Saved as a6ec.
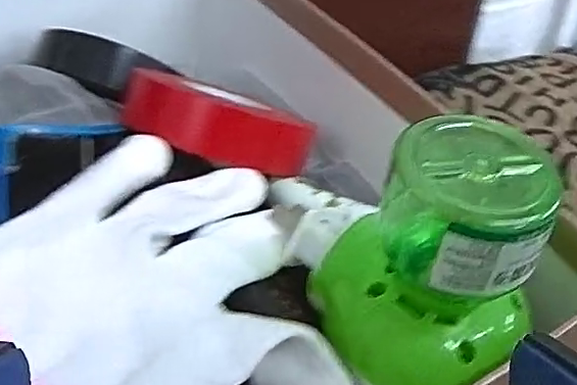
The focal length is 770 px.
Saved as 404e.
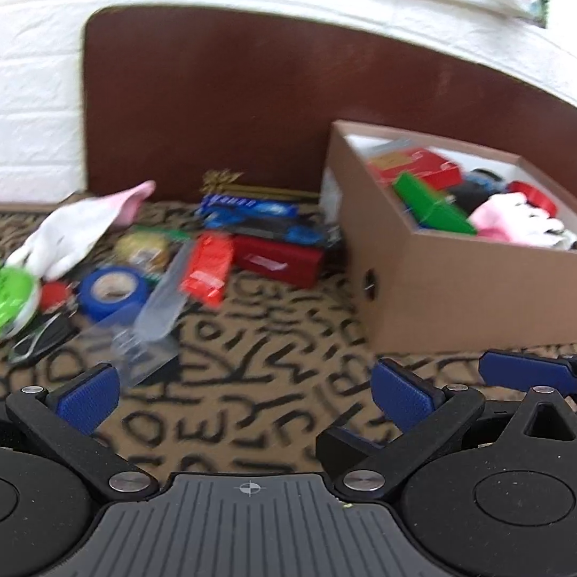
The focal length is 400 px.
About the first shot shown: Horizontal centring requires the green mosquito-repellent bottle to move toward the left.
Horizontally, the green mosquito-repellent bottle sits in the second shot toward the left.
